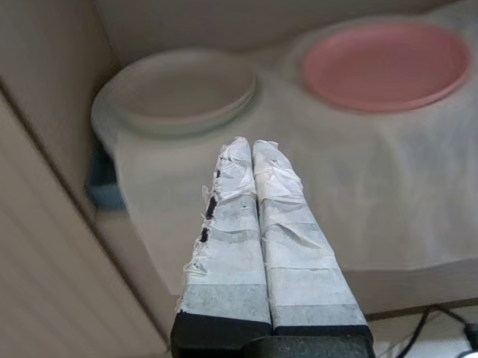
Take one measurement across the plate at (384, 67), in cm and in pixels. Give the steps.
True span ≈ 20.3 cm
Endpoints: (301, 79), (469, 56)
Span in the image = √((469 − 301)² + (79 − 56)²) = 170 px
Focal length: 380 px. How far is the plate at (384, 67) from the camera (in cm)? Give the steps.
Distance from the camera = focal length × true span / span in the image = 380 × 20.3 / 170 = 45.4 cm
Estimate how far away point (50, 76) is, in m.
0.418
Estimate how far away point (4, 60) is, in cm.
33.0
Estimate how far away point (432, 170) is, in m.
0.442
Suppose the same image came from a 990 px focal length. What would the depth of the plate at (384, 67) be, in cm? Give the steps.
Distance from the camera = focal length × true span / span in the image = 990 × 20.3 / 170 = 118.2 cm
